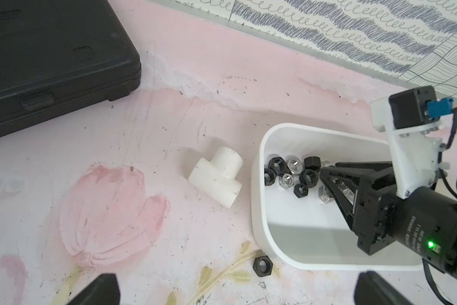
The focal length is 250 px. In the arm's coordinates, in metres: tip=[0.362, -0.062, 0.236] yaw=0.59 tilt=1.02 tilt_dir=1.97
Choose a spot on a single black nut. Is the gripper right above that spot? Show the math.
Single black nut: at (263, 264)
Where the gripper would land: (181, 295)
Error right in the image ≈ 0.094 m
Error up in the image ≈ 0.031 m
Image right, in the arm's axes = (cos(yaw), sin(yaw)) = (cos(0.59), sin(0.59)) = (0.831, 0.556)
Image up, in the arm's axes = (-sin(yaw), cos(yaw)) = (-0.556, 0.831)
Move = error right × image right + error up × image up = 0.094 × (0.831, 0.556) + 0.031 × (-0.556, 0.831) = (0.061, 0.078) m
Goal = tip + move = (0.362, -0.062) + (0.061, 0.078) = (0.423, 0.016) m
Length of the move = √(0.061² + 0.078²) = 0.099 m
Lined up (within 0.02 m)? 0.099 ≥ 0.02, so no
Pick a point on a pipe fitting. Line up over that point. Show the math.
Pipe fitting: at (217, 175)
Where the gripper would land: (181, 295)
Error right in the image ≈ 0.027 m
Error up in the image ≈ 0.121 m
Image right, in the arm's axes = (cos(yaw), sin(yaw)) = (cos(0.59), sin(0.59)) = (0.831, 0.556)
Image up, in the arm's axes = (-sin(yaw), cos(yaw)) = (-0.556, 0.831)
Move = error right × image right + error up × image up = 0.027 × (0.831, 0.556) + 0.121 × (-0.556, 0.831) = (-0.045, 0.116) m
Goal = tip + move = (0.362, -0.062) + (-0.045, 0.116) = (0.317, 0.054) m
Length of the move = √((-0.045)² + 0.116²) = 0.124 m
Lined up before moving (within 0.02 m)? 0.124 ≥ 0.02, so no
